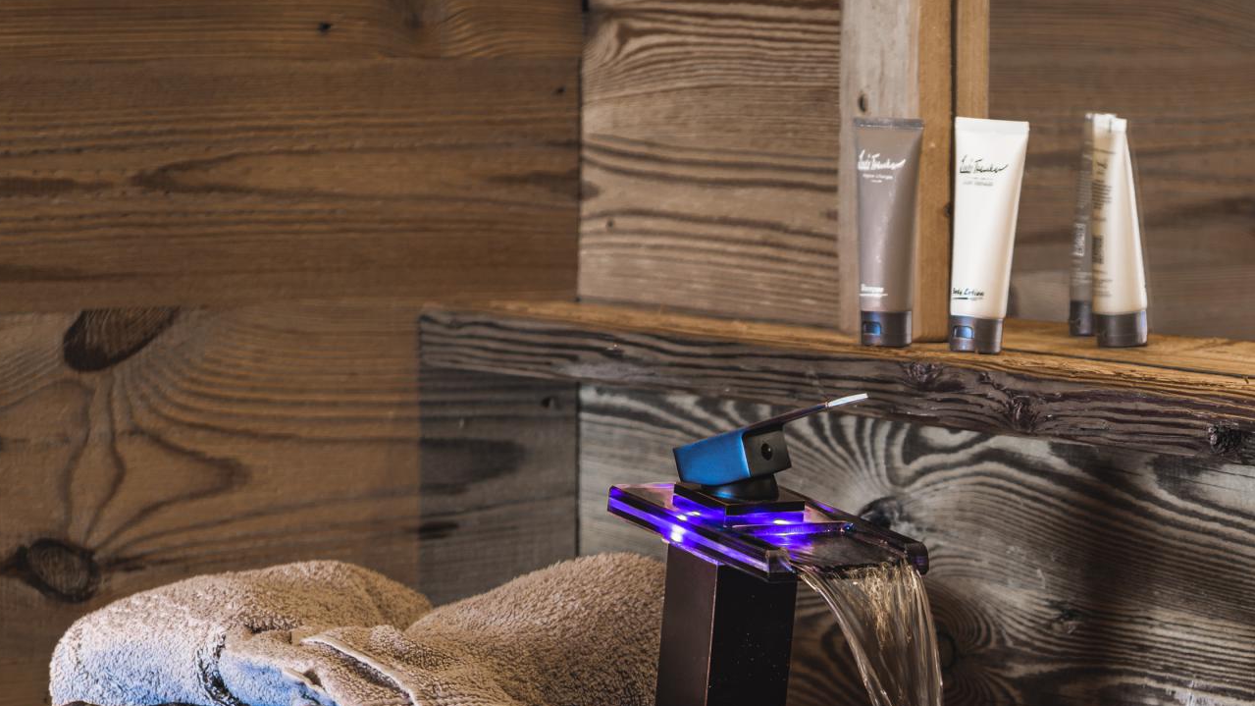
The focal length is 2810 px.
Input: What is the real-world size of the grey cosmetic tube near x=886, y=225 at its longest?
Output: Approximately 0.14 m.
Input: How long is it, the cream-colored tube near x=982, y=229?
Output: Approximately 0.14 m.
Input: Test: the cream-colored tube near x=982, y=229 width greater than 0.06 m? Write 1 for yes and 0 for no.
Output: 0
